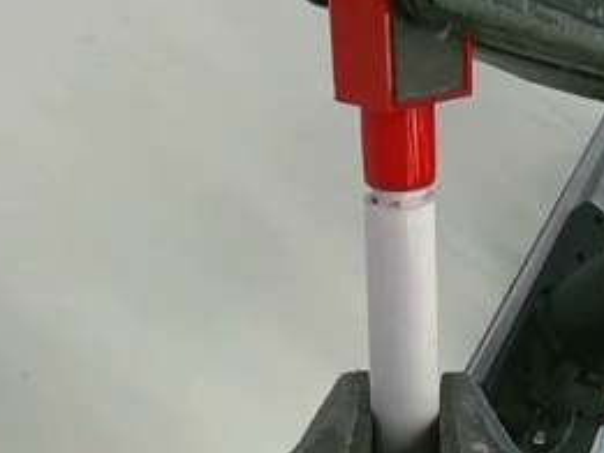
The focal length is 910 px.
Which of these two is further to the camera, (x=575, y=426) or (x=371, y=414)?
(x=575, y=426)

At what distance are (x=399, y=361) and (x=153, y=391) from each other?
293 millimetres

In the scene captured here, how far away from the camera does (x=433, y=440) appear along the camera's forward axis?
0.379 feet

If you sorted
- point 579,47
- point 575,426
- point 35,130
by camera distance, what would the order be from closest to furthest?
point 579,47 → point 35,130 → point 575,426

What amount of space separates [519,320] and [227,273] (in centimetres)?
16.7

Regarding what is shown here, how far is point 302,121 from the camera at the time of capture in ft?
1.653

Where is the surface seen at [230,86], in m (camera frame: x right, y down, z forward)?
(-0.037, -0.074, 0.492)

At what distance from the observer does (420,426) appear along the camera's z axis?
11.4 centimetres

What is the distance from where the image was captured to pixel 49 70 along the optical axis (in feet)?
1.464

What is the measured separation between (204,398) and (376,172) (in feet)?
1.009

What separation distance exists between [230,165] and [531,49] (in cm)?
37.0

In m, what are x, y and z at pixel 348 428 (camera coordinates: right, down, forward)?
(0.006, 0.026, 0.114)

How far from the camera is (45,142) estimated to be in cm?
42.7

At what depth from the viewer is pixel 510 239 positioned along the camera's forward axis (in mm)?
535

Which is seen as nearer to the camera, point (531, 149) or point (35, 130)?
point (35, 130)

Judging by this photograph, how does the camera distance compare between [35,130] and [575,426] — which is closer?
[35,130]

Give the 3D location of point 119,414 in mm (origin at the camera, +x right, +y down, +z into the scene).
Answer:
(-74, 77, 378)

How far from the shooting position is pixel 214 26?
0.508m

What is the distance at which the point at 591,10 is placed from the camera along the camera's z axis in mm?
103

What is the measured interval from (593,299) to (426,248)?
376 mm

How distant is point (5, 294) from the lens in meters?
0.383

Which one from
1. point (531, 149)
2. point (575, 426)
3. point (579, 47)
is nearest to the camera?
point (579, 47)

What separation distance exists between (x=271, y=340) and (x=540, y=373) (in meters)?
0.151
